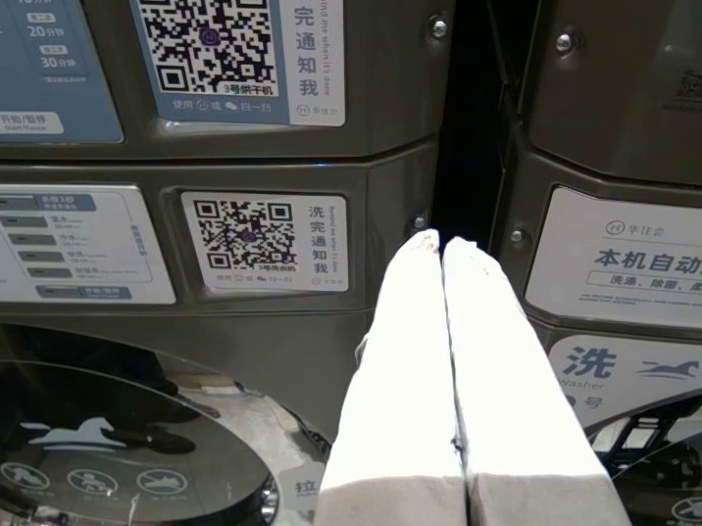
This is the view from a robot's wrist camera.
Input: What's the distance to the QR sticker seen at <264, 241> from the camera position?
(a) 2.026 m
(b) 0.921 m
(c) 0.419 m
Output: (c) 0.419 m
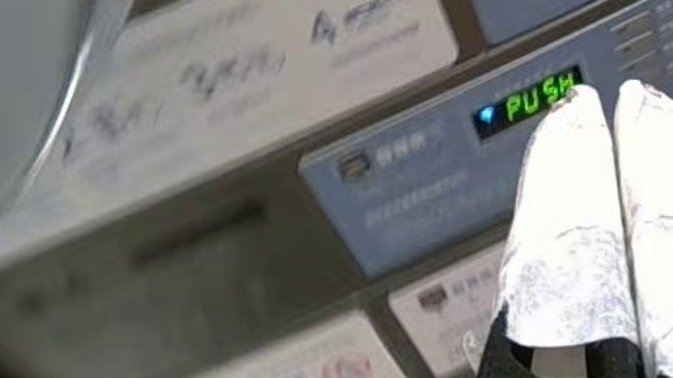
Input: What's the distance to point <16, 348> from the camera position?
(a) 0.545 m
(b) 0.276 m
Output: (a) 0.545 m
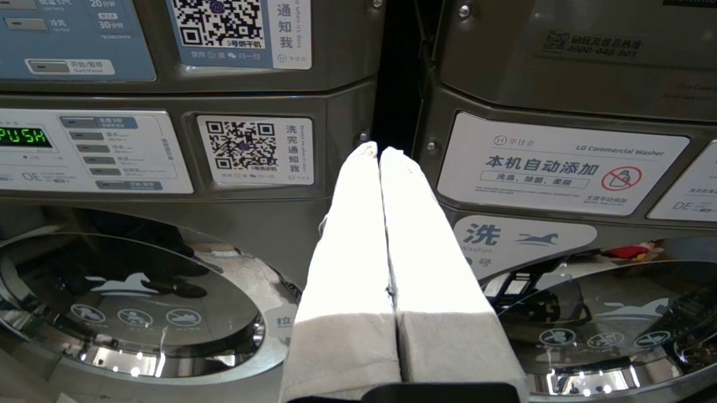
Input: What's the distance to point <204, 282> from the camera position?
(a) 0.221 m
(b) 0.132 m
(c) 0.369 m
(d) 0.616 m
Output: (d) 0.616 m
